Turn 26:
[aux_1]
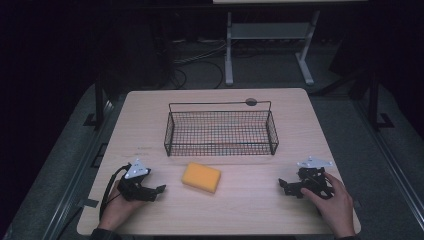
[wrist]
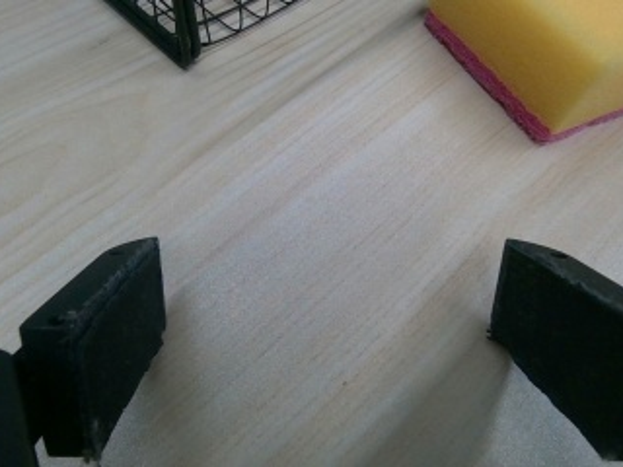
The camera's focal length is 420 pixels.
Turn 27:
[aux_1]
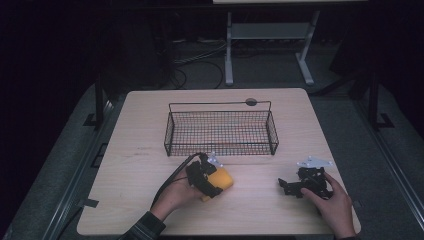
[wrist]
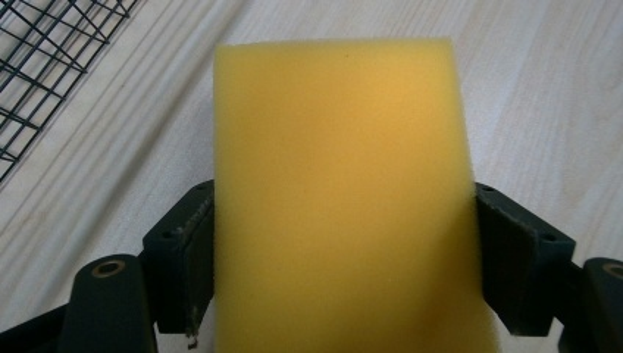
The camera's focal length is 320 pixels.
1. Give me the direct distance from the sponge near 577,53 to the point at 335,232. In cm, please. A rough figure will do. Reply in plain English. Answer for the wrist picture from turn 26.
They're about 8 centimeters apart.
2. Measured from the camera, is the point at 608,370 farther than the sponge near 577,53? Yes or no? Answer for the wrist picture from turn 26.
No
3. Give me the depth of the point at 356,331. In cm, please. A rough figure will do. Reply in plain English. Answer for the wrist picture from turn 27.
Estimated at 7 centimeters.
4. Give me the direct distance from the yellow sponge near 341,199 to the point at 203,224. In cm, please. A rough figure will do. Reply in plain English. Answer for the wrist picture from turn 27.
Approximately 3 centimeters.
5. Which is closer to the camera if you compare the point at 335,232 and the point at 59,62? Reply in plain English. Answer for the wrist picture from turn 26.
the point at 335,232
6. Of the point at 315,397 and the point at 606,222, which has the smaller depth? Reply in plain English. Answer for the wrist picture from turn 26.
That's the point at 315,397.
